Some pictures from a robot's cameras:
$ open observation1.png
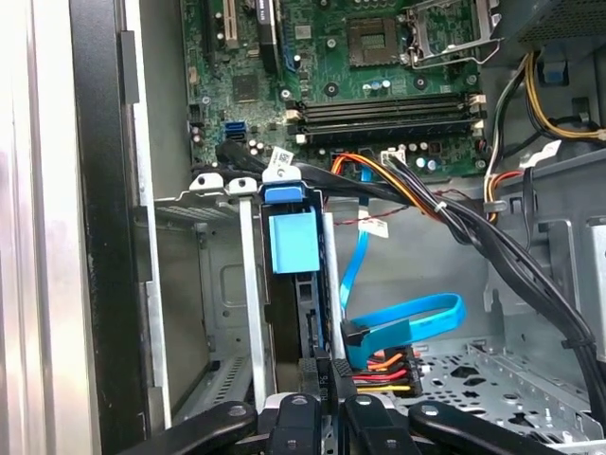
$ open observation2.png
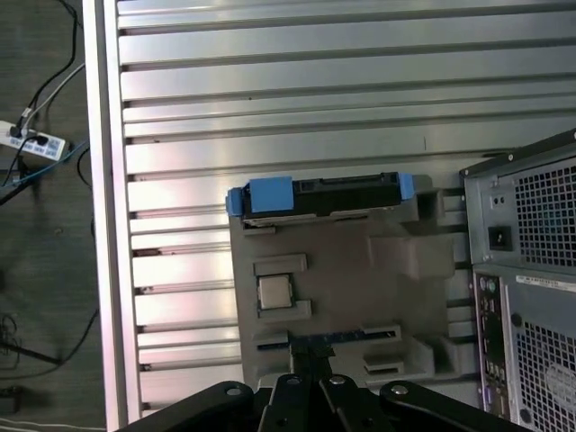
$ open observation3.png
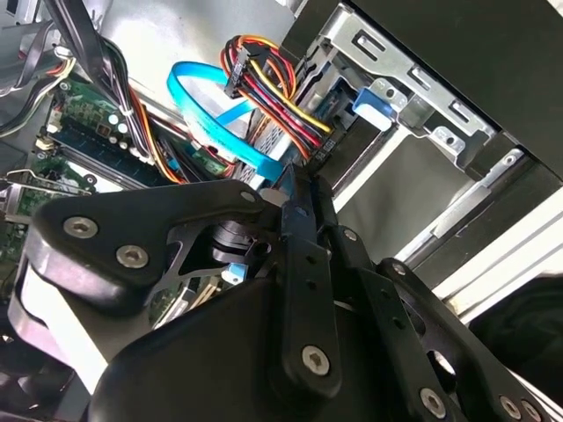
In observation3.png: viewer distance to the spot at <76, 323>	6.4 centimetres.
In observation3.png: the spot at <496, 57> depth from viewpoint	12.0 centimetres.
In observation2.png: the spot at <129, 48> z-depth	38.5 centimetres.
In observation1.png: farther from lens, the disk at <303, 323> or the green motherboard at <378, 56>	The green motherboard.
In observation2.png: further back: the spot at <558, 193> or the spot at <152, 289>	The spot at <152, 289>.
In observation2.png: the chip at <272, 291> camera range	35.9 centimetres.
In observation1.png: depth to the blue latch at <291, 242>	17.1 centimetres.
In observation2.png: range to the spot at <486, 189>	36.2 centimetres.
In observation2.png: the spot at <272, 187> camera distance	22.0 centimetres.
